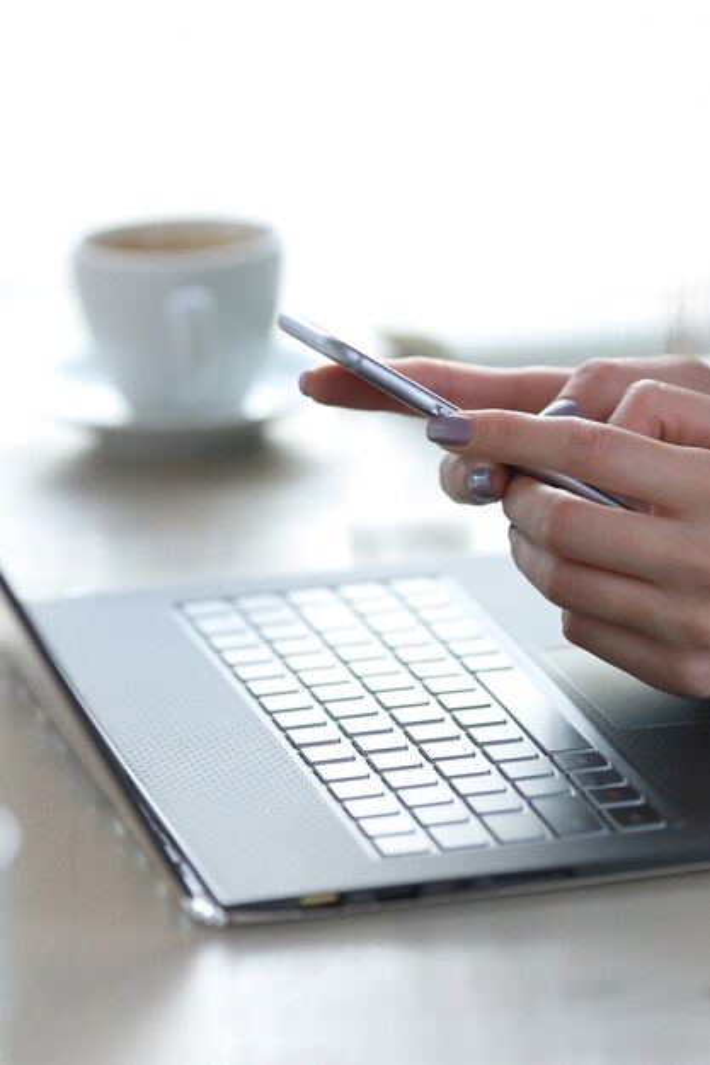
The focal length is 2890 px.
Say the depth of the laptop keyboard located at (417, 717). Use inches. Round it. 38 inches
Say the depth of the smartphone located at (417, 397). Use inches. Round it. 38 inches
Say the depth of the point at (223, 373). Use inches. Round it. 52 inches
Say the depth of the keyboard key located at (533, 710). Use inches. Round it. 38 inches
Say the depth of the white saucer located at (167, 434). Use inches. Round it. 51 inches
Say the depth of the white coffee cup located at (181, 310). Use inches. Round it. 51 inches
